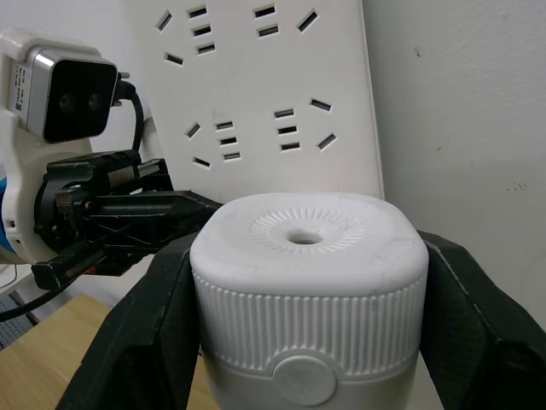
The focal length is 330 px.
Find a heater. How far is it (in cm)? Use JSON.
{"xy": [309, 289], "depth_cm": 6.3}
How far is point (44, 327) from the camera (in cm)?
52.1
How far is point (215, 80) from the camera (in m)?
0.117
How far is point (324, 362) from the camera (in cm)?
6.6
